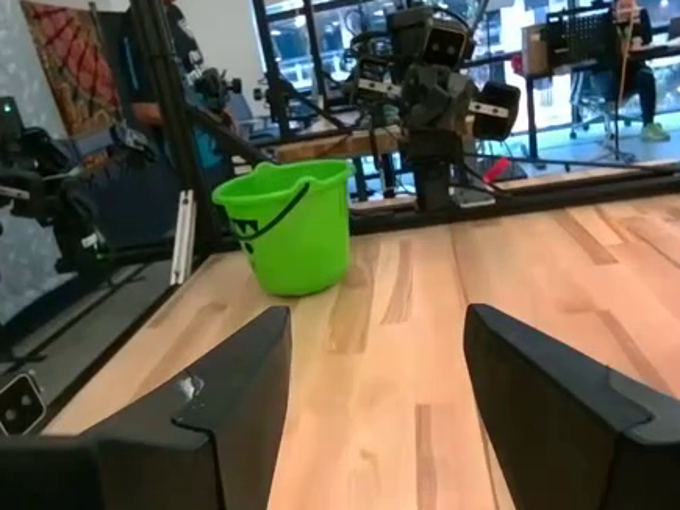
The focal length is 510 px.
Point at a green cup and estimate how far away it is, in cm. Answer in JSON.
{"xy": [291, 226], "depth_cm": 53.9}
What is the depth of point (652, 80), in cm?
432.0
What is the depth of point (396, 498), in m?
0.302
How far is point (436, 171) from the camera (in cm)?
73.7
